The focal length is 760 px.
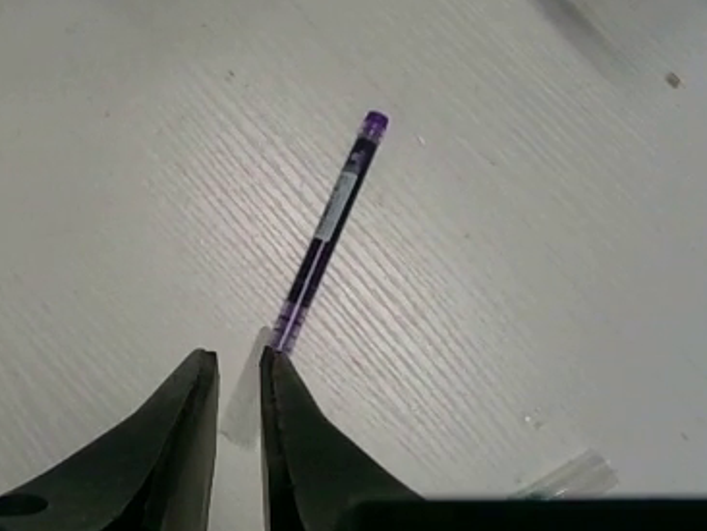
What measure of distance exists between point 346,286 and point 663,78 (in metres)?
0.163

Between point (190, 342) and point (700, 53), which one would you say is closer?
point (190, 342)

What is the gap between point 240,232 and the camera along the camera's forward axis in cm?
30.2

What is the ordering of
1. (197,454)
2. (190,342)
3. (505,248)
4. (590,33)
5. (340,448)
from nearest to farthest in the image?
(340,448), (197,454), (190,342), (505,248), (590,33)

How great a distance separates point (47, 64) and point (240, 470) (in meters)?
0.184

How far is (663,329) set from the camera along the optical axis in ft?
1.037

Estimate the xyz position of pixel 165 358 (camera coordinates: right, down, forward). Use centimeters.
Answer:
(-7.4, 3.6, 28.9)

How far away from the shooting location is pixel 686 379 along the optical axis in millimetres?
313

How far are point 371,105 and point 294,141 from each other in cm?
3.6

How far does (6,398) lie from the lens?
279 mm

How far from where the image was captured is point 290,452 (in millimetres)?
94

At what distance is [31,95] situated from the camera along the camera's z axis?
0.302 meters

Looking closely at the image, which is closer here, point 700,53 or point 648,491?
point 648,491

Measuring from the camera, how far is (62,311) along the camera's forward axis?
287 mm

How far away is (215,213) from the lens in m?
0.302

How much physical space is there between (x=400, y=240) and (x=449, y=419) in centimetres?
7.3

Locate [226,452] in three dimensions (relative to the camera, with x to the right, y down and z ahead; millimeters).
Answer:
(-49, 72, 285)

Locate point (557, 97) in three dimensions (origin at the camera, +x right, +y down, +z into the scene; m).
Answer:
(0.084, -0.070, 0.329)

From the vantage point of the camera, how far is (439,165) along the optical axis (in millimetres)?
317

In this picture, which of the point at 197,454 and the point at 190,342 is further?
the point at 190,342

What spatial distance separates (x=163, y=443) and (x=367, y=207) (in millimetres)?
223

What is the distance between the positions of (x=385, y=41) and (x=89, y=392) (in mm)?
189

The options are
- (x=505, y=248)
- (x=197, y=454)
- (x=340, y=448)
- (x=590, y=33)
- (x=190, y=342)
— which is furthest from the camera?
(x=590, y=33)
